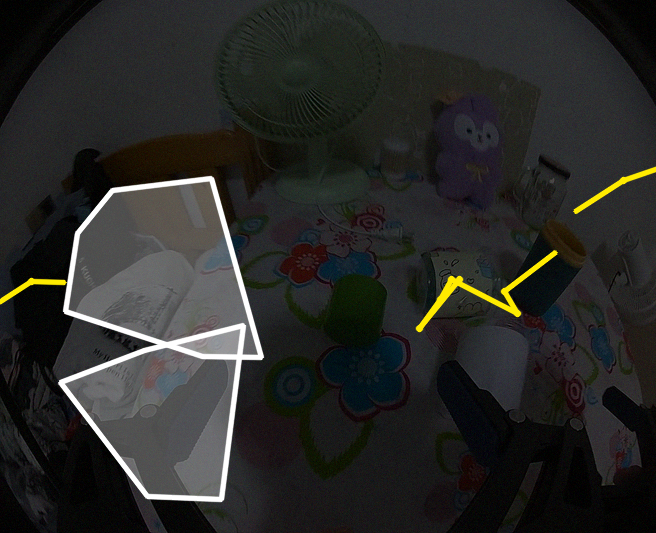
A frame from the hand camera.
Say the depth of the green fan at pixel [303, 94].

23.1 centimetres

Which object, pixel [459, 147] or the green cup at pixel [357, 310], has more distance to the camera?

pixel [459, 147]

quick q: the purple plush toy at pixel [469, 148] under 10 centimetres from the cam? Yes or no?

no

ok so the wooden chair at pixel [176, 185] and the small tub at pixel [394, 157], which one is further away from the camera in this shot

the wooden chair

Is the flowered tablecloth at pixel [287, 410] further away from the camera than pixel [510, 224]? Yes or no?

no

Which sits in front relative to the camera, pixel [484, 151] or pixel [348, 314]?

pixel [348, 314]

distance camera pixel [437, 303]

21.3 centimetres

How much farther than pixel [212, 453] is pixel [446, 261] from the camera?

5.3 centimetres

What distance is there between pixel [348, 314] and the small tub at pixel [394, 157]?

37.0 centimetres

